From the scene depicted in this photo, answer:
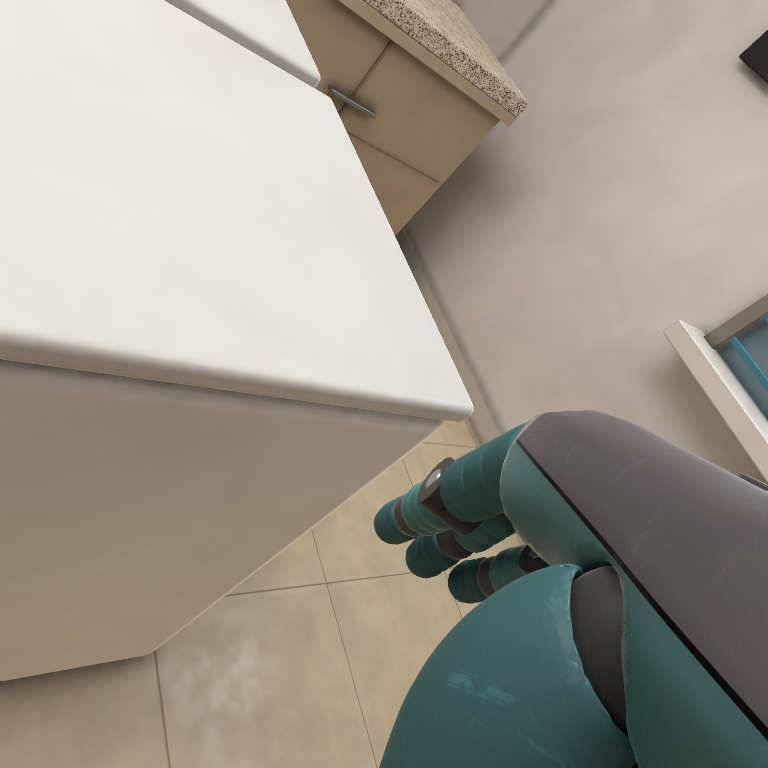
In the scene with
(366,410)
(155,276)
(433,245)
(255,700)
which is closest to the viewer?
(155,276)

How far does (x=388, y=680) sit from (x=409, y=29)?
1710mm

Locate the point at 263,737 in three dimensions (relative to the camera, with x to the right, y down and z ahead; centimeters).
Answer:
(-23.8, 69.7, 118.9)

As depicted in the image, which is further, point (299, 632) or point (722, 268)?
point (722, 268)

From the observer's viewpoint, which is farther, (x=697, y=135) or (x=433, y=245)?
(x=433, y=245)

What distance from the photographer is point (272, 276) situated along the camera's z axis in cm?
56.7

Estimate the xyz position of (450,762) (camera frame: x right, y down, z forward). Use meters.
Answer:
(0.008, 0.048, 0.077)

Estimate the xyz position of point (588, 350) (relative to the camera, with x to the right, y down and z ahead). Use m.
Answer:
(0.715, -0.117, 2.109)

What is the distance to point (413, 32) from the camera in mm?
1679

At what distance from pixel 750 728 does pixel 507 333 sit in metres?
2.369

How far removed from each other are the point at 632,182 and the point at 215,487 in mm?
1952

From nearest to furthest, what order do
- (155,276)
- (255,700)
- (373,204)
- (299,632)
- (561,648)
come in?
1. (561,648)
2. (155,276)
3. (373,204)
4. (255,700)
5. (299,632)

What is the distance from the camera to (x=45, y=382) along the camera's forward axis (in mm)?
406

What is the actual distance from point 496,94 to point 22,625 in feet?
6.212

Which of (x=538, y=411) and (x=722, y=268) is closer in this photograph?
(x=722, y=268)

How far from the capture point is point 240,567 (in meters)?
0.858

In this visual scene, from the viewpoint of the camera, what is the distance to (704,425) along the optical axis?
5.927ft

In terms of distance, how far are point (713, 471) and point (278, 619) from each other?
140.3 cm

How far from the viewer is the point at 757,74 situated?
5.899 feet

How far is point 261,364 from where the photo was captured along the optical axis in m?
0.486

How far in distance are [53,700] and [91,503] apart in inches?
26.38

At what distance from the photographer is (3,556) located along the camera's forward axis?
0.593m

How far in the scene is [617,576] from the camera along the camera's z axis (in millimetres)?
79
